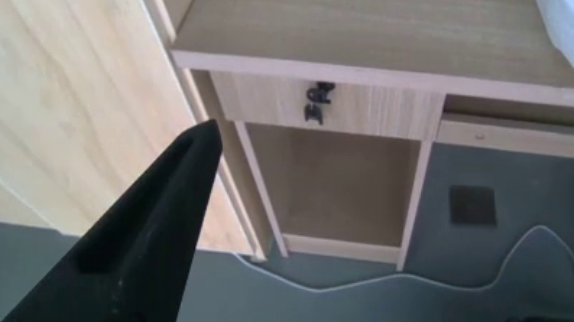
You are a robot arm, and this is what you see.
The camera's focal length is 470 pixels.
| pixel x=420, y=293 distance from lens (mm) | 1071 |
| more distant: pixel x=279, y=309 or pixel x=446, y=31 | pixel x=279, y=309 |
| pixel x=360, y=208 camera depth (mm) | 1061 |
